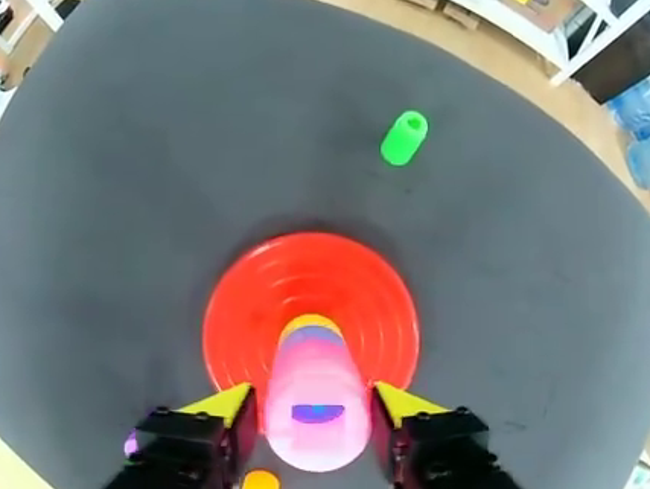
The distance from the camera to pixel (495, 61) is 42.2 inches.
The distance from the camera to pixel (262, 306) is 9.0 inches.
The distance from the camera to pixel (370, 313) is 9.1 inches.
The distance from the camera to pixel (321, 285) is 9.2 inches.
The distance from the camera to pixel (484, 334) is 10.2 inches.
